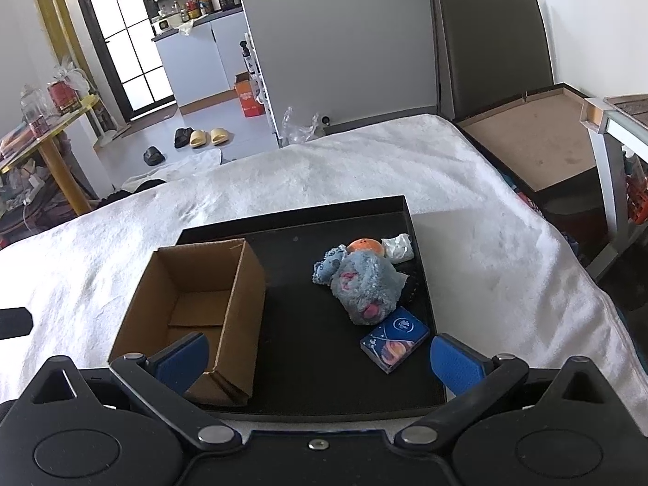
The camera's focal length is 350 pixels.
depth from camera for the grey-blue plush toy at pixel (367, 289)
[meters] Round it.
0.39m.
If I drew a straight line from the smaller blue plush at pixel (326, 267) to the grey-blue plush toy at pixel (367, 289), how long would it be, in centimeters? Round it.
10cm.
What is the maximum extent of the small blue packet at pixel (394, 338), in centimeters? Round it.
7cm.
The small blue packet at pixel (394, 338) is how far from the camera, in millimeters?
384mm.
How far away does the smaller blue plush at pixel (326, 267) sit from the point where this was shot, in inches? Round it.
19in.
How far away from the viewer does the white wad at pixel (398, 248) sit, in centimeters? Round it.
47cm.
